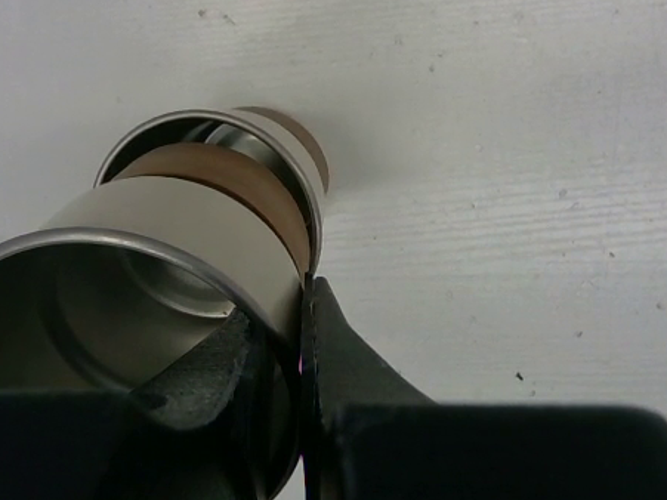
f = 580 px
Measured in 3D, the distance from the spot at column 298, row 166 to the spot at column 479, row 216 is 11cm.
The camera depth at the spot at column 479, row 216 is 26cm.
The camera depth at the spot at column 298, row 166 is 17cm.
The segment joining the spot at column 28, row 135 and the spot at column 624, row 318 has a length of 29cm.
In camera coordinates, the spot at column 624, row 318 has a depth of 27cm.
